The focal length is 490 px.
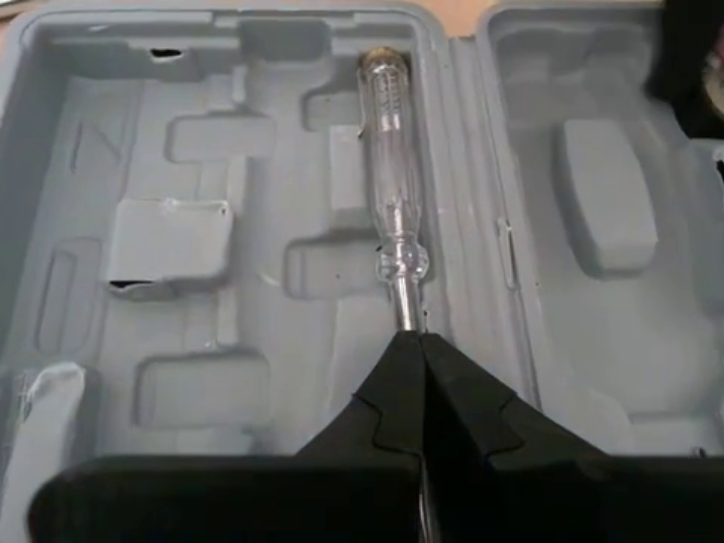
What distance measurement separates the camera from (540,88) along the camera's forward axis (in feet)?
0.505

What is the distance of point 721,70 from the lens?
5.81 inches

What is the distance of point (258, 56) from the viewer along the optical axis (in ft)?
0.496

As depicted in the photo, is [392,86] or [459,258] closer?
[459,258]

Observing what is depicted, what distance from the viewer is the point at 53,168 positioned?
0.140 m

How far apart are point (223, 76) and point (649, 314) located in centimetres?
14.1

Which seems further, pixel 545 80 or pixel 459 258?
pixel 545 80

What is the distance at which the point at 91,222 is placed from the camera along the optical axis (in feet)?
0.437

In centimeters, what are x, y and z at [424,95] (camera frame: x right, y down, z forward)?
(1.7, -4.8, 13.3)

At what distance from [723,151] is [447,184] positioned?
8.3 cm

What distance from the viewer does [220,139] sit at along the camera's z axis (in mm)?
145

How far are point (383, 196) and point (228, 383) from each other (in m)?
0.060

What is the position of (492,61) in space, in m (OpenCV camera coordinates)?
(0.039, -0.062, 0.143)

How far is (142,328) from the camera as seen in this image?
12.1 cm

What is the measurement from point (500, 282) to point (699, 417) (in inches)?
2.35

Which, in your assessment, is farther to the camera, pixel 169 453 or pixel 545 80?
pixel 545 80

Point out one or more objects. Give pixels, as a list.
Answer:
- clear-handled screwdriver (386,151)

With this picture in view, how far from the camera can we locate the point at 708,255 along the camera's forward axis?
0.423 ft
